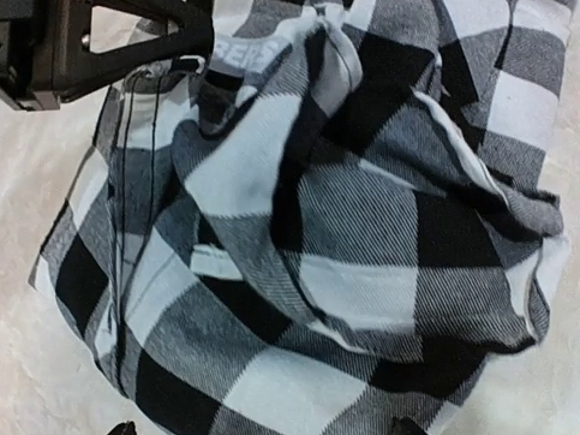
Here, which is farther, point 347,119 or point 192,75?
point 192,75

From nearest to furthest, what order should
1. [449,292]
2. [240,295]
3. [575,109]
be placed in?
[449,292] → [240,295] → [575,109]

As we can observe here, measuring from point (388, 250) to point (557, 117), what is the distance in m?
0.137

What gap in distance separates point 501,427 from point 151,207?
7.56 inches

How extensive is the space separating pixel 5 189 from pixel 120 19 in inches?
7.04

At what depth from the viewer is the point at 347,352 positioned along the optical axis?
0.148 metres

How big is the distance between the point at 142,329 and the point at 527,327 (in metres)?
0.151

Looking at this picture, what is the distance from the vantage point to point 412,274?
5.21 inches

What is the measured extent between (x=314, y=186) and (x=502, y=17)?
0.155 m

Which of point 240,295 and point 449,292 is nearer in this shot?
point 449,292

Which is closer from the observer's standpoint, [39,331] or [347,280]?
[347,280]

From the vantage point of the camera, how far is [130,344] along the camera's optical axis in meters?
0.162

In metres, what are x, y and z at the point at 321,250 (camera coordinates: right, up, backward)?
(0.011, -0.011, -0.141)

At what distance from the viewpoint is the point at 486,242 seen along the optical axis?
135 millimetres

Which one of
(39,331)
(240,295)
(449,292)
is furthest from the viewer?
(39,331)

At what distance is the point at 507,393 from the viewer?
0.530 ft

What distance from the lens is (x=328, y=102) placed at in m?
0.153

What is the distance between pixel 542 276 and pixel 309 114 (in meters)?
0.107

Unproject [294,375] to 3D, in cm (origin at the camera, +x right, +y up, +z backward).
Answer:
(0.2, -6.1, -15.0)

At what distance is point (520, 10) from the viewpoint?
0.609ft

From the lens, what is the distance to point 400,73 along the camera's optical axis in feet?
0.598

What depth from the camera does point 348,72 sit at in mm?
157

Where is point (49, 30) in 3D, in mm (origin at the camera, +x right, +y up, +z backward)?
(-94, 76, -132)
